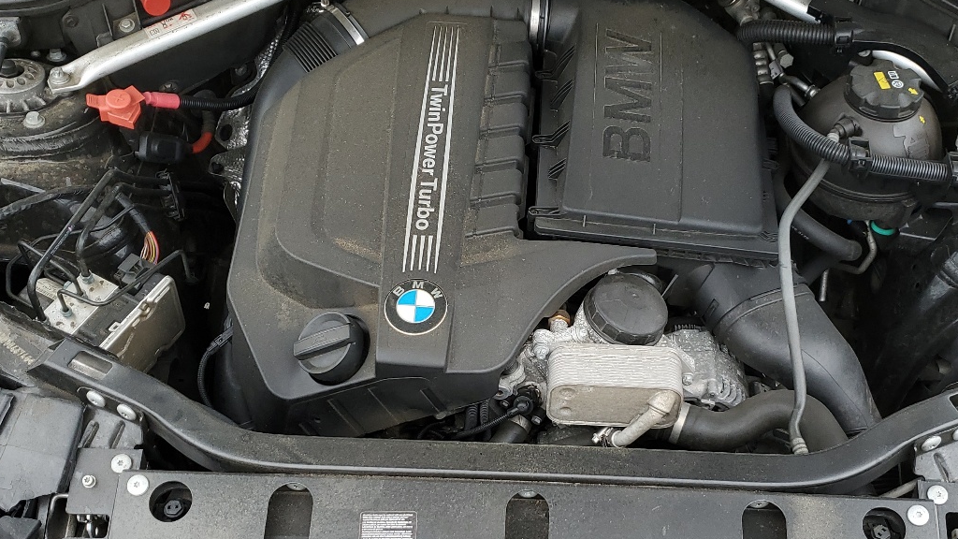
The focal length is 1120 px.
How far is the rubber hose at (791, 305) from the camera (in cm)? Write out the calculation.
Opposite edges: (817, 163), (795, 454)
True size ≈ 29.8 cm
Size in the image = √((817 − 795)² + (454 − 163)²) = 292 px
Depth = focal length × true size / size in the image = 1120 × 29.8 / 292 = 114.3 cm
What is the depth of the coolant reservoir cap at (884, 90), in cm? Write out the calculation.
Opposite edges: (844, 91), (922, 91)
True size ≈ 8.5 cm
Size in the image = 922 − 844 = 78 px
Depth = focal length × true size / size in the image = 1120 × 8.5 / 78 = 122.1 cm
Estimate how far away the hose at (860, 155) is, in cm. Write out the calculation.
Opposite edges: (773, 97), (947, 180)
True size ≈ 21.1 cm
Size in the image = √((947 − 773)² + (180 − 97)²) = 193 px
Depth = focal length × true size / size in the image = 1120 × 21.1 / 193 = 122.4 cm
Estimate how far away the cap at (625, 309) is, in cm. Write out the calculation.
Opposite edges: (583, 308), (667, 308)
True size ≈ 8.8 cm
Size in the image = 667 − 583 = 84 px
Depth = focal length × true size / size in the image = 1120 × 8.8 / 84 = 117.3 cm
